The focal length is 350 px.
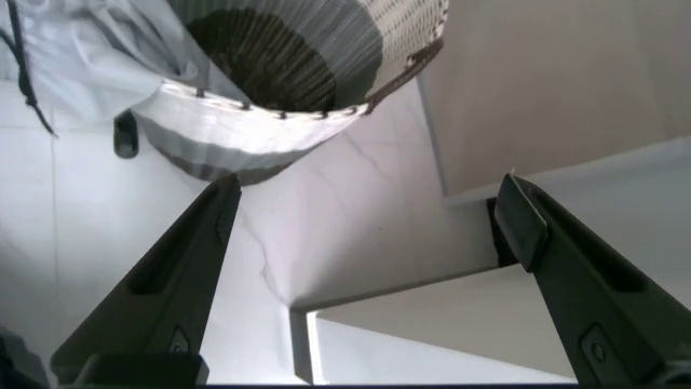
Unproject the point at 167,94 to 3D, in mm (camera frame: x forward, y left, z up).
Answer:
(331, 166, 95)

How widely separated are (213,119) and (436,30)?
338 millimetres

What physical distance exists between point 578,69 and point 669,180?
12.36 inches

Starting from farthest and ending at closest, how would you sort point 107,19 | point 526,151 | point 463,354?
point 526,151
point 463,354
point 107,19

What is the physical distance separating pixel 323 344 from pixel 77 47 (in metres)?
0.588

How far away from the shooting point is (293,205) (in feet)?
2.745

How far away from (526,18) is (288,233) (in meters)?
0.803

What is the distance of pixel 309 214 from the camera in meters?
0.855

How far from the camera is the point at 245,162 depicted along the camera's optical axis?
0.528 metres

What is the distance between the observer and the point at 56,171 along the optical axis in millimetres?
611

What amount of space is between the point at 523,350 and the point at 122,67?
492 millimetres

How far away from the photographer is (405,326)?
536mm

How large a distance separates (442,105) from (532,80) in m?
0.271

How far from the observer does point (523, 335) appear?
1.417 feet

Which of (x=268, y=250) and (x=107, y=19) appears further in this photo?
(x=268, y=250)

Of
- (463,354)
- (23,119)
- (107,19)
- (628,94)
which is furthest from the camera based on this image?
(628,94)

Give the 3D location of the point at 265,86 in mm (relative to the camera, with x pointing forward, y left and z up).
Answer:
(832, 184, 256)

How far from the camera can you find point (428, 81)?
111.4 cm

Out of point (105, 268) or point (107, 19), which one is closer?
point (107, 19)

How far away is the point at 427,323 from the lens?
0.536 m

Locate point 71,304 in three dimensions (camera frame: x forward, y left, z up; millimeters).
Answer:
(595, 467, -190)

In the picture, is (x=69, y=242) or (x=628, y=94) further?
(x=628, y=94)

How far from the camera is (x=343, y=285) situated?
2.857ft
